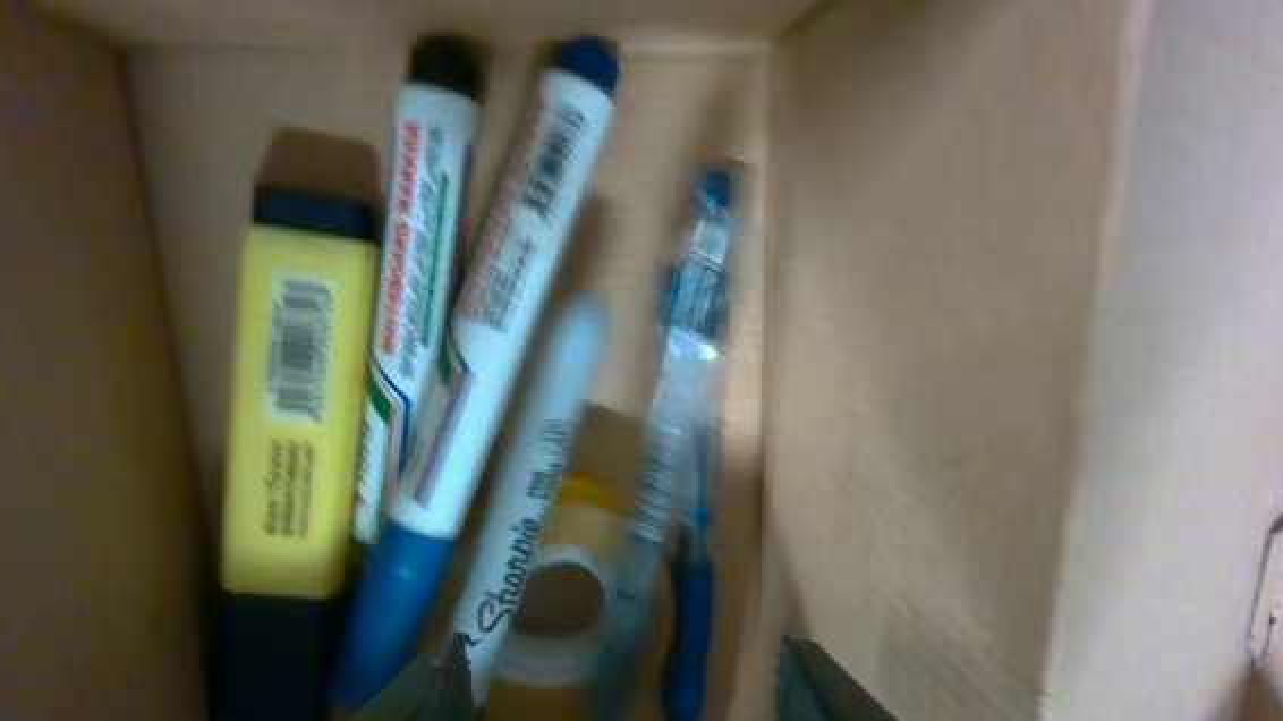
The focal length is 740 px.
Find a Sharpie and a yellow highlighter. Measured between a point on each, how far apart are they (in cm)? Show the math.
Sharpie: at (522, 545), depth ≈ 15.2 cm
Yellow highlighter: at (298, 431), depth ≈ 14.7 cm
Difference in the image plane ≈ 5.0 cm
Depth difference = 15.2 − 14.7 = 0.5 cm
Distance = √(difference in the image plane² + depth difference²) = √(5.0² + 0.5²) = 5.0 cm
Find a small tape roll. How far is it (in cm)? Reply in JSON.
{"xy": [556, 601], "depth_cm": 17.3}
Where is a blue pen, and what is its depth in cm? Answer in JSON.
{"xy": [683, 452], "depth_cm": 17.4}
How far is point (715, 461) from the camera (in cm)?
17.7
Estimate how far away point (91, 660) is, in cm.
12.1
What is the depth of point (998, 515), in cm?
9.3
